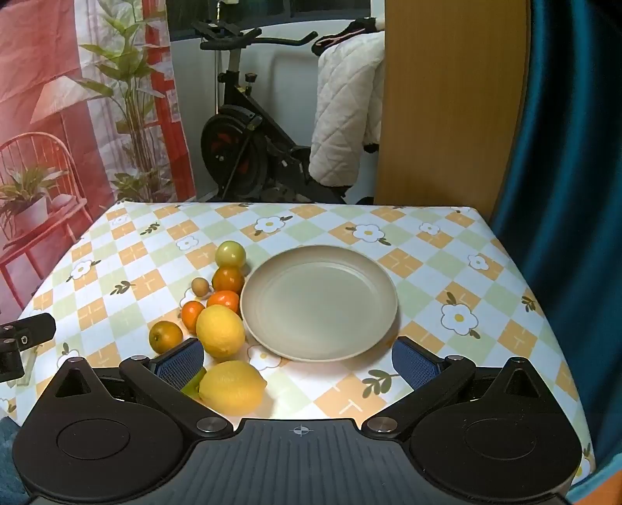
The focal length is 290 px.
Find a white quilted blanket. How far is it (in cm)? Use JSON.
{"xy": [350, 79], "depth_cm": 65.5}
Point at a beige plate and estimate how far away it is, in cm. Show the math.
Location: (316, 302)
Endpoints: (240, 303), (397, 303)
Apparent size = 397 − 240 = 157 px
True size ≈ 19.3 cm
Distance = focal length × true size ÷ apparent size = 290 × 19.3 ÷ 157 = 35.6 cm
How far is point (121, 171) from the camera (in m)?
0.902
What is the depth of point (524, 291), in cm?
36.6
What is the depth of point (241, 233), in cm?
50.8
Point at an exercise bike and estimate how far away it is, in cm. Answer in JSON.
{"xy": [249, 155], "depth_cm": 126.1}
